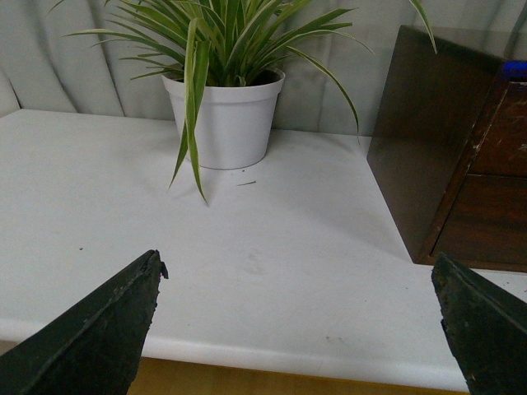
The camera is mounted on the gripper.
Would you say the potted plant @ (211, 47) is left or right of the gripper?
left

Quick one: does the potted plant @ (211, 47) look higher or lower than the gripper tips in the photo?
higher

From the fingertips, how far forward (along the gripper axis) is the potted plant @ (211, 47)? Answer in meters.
roughly 0.397 m

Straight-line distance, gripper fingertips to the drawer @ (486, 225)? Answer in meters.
roughly 0.298 m

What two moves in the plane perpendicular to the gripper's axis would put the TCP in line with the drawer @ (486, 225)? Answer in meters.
right 0.207 m and down 0.111 m

